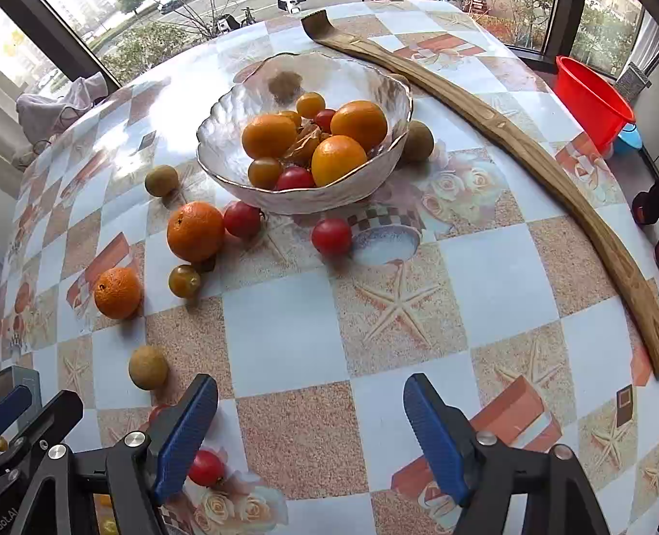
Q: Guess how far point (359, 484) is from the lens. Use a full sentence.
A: The camera is separated from point (359, 484) by 124 millimeters.
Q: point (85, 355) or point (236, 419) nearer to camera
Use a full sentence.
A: Comparing how far point (85, 355) and point (236, 419) are from the camera, the nearer is point (236, 419).
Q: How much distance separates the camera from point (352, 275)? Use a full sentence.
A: The range from the camera to point (352, 275) is 165 millimeters.
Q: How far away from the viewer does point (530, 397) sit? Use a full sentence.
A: The depth at point (530, 397) is 125 millimeters.
